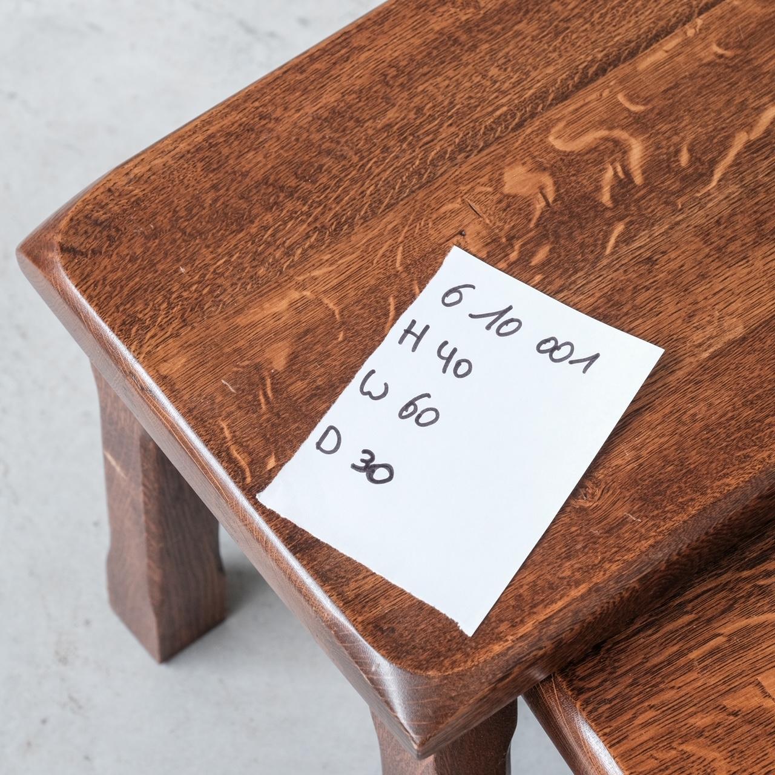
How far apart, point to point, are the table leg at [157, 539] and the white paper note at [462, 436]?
29.4 centimeters
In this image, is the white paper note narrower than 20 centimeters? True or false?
True
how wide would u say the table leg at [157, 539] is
6.4 centimeters
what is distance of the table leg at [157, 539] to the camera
91.5 centimeters
